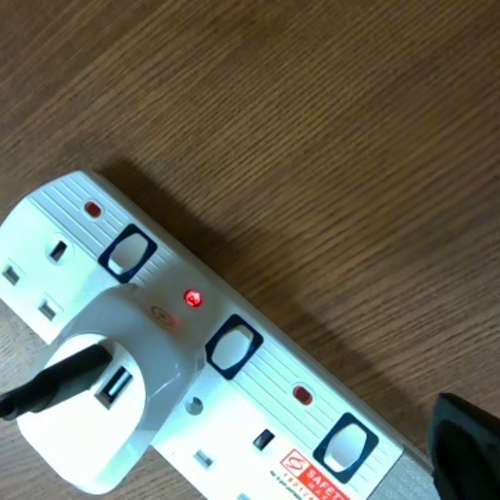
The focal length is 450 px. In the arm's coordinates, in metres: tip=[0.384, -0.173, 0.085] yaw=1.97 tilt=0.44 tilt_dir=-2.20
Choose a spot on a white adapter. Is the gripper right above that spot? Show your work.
White adapter: at (113, 389)
Going straight down, the gripper lands at: (260, 332)
Error right in the picture ≈ -0.041 m
Error up in the picture ≈ -0.012 m
Picture right, in the arm's axes = (cos(yaw), sin(yaw)) = (cos(1.97), sin(1.97)) = (-0.389, 0.921)
Picture up, in the arm's axes = (-sin(yaw), cos(yaw)) = (-0.921, -0.389)
Move = error right * picture right + error up * picture up = -0.041 * (-0.389, 0.921) + (-0.012) * (-0.921, -0.389) = (0.027, -0.033) m
New position = tip + move = (0.384, -0.173) + (0.027, -0.033) = (0.411, -0.206) m
Length of the move = sqrt(0.027^2 + (-0.033)^2) = 0.043 m
Lined up (within 0.02 m)? 0.043 >= 0.02, so no
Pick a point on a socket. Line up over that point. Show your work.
Socket: at (245, 403)
Going straight down, the gripper lands at: (260, 332)
Error right in the picture ≈ -0.005 m
Error up in the picture ≈ -0.025 m
Picture right, in the arm's axes = (cos(yaw), sin(yaw)) = (cos(1.97), sin(1.97)) = (-0.389, 0.921)
Picture up, in the arm's axes = (-sin(yaw), cos(yaw)) = (-0.921, -0.389)
Move = error right * picture right + error up * picture up = -0.005 * (-0.389, 0.921) + (-0.025) * (-0.921, -0.389) = (0.025, 0.005) m
New position = tip + move = (0.384, -0.173) + (0.025, 0.005) = (0.409, -0.168) m
Length of the move = sqrt(0.025^2 + 0.005^2) = 0.025 m
Lined up already (within 0.02 m)? 0.025 >= 0.02, so no
